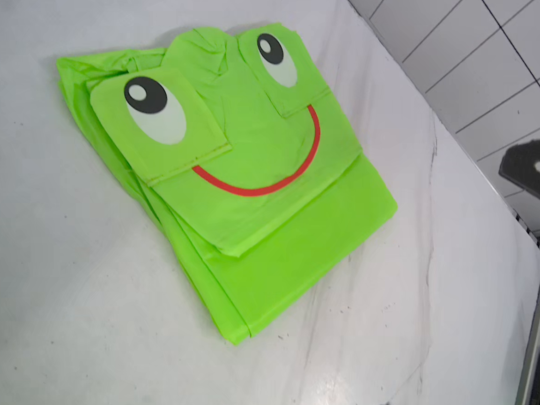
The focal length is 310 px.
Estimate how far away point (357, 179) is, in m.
0.32
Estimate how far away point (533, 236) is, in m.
0.51
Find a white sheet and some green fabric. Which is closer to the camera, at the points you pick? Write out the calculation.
White sheet: at (37, 361), depth: about 18.4 cm
Green fabric: at (246, 125), depth: about 27.9 cm
Comparison: 18.4 < 27.9
Answer: white sheet
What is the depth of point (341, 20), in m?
0.40
